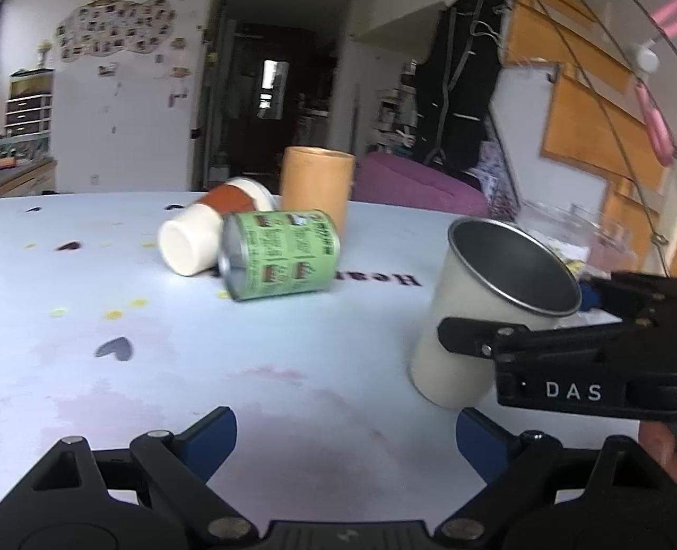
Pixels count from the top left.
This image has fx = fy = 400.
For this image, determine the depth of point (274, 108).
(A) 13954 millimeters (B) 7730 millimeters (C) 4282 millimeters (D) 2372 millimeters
C
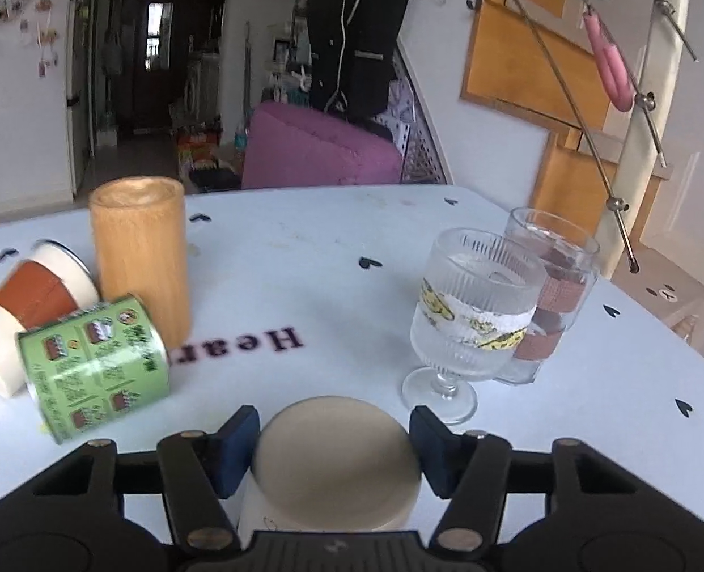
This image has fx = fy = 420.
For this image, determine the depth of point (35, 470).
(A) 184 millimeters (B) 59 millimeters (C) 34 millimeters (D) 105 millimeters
A
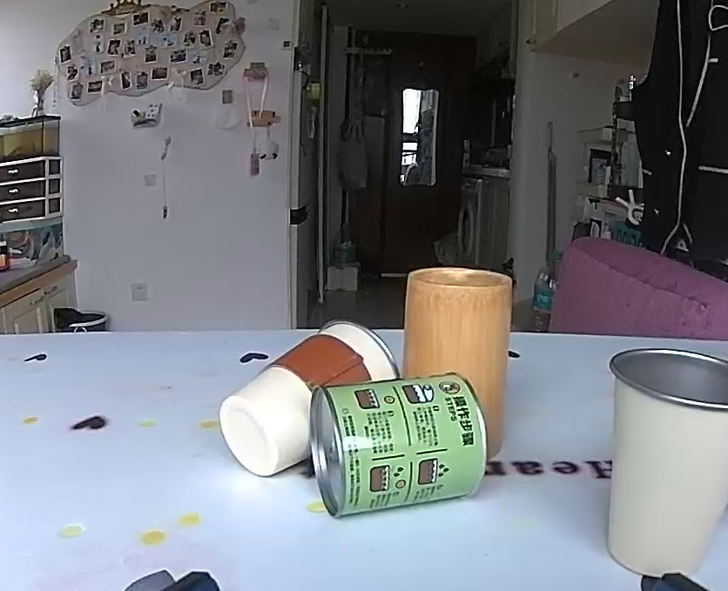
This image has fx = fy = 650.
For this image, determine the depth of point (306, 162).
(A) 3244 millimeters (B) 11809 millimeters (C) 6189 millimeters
A
